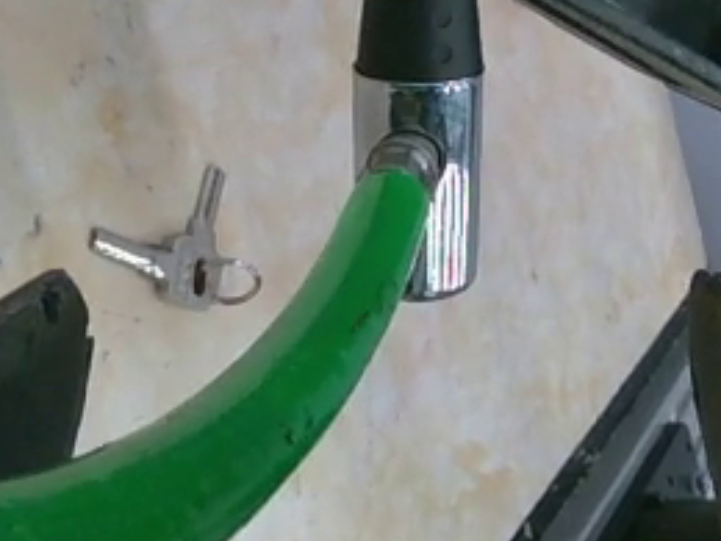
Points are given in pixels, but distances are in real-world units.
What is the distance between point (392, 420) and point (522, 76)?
20.9cm

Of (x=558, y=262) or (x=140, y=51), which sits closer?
(x=140, y=51)

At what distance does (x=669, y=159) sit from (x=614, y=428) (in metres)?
0.22

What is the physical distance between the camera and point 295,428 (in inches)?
3.98

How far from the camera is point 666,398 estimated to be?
2.063 feet

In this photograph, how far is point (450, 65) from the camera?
167 mm

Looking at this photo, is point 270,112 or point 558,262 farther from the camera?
point 558,262

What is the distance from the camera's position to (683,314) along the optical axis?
2.258 feet

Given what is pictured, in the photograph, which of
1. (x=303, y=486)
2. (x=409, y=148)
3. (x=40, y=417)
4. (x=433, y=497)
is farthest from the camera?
(x=433, y=497)

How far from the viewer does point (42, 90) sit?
0.27 meters

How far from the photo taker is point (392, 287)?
132 mm

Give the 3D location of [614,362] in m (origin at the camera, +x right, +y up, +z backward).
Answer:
(0.133, -0.047, -0.573)

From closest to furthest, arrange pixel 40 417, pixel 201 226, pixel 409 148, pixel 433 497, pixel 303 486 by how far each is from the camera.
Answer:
pixel 40 417, pixel 409 148, pixel 201 226, pixel 303 486, pixel 433 497

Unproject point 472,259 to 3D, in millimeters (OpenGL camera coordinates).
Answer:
(19, 2, -187)

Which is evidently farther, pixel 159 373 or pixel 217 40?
pixel 217 40

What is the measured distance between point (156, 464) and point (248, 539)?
242 millimetres

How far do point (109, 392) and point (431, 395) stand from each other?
16.1 centimetres

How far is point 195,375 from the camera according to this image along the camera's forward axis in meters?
0.30

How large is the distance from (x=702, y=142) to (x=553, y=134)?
27.2 cm

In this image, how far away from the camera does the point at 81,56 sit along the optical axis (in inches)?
11.03

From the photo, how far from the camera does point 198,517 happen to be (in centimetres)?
8.4

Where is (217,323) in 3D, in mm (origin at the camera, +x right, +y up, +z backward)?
(-41, -15, -315)
